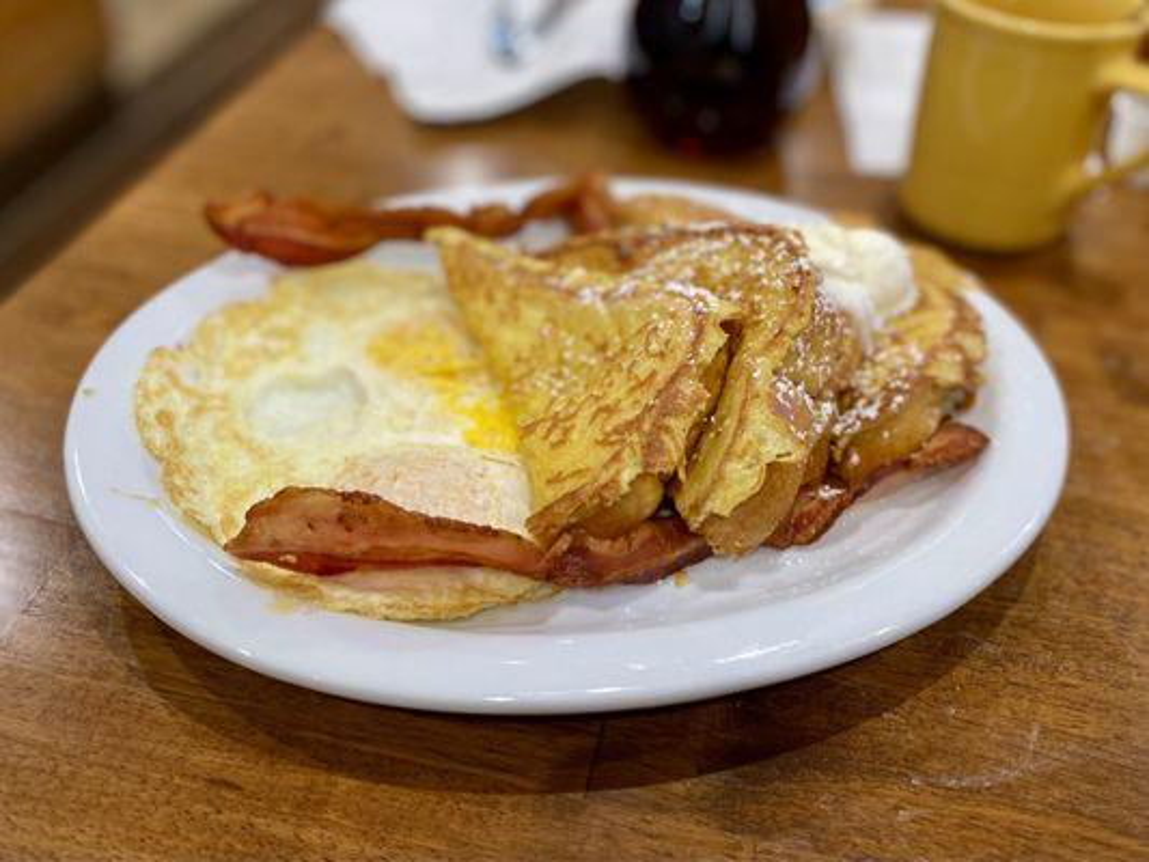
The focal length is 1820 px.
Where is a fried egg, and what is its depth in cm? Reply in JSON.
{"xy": [339, 425], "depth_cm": 58.4}
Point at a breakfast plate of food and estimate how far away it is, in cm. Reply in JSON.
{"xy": [557, 445], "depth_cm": 55.3}
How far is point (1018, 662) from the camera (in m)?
0.551
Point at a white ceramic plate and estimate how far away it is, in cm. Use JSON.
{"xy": [583, 628], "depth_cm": 52.8}
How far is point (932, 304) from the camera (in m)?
0.626
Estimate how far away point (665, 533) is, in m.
0.542
